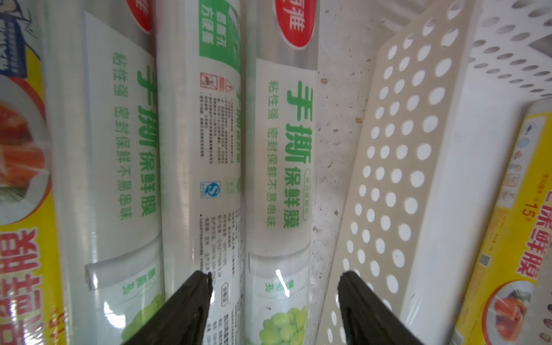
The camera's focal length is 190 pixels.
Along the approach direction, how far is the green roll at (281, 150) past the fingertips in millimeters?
around 44 millimetres
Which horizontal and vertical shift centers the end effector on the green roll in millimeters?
right by 3 millimetres, then up by 47 millimetres
